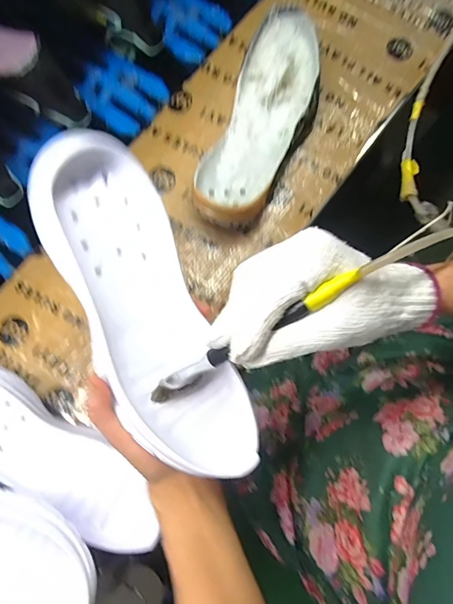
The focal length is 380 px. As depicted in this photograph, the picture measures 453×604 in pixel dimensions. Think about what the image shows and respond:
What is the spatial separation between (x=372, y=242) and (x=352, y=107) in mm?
803

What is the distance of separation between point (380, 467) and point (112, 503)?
0.27 meters

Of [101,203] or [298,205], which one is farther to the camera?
[298,205]

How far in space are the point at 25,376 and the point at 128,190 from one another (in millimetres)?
263

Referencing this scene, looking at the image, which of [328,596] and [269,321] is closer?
[269,321]

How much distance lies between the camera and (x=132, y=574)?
472mm

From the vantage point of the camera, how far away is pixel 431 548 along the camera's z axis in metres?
0.24

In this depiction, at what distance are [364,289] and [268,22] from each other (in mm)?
369

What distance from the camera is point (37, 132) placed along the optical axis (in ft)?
1.73

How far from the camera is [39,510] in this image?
35.8cm

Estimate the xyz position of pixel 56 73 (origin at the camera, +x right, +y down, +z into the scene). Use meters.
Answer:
(-0.196, -0.264, 0.444)

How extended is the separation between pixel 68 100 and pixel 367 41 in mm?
385

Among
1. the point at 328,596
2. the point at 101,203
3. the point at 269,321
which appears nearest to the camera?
the point at 269,321

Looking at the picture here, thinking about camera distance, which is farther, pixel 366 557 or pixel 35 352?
pixel 35 352

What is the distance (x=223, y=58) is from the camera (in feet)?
1.60

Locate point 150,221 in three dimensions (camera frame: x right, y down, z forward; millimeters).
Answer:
(-56, -60, 285)

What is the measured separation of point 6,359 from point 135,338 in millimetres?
232

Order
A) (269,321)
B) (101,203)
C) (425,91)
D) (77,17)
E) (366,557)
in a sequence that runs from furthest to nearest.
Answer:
(77,17) > (425,91) > (366,557) > (101,203) > (269,321)

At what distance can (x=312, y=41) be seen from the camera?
441mm

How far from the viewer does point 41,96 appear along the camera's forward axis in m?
0.45

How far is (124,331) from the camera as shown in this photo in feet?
0.92

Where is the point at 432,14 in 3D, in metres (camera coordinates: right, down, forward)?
(0.271, -0.378, 0.505)

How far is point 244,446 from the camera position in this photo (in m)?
0.30
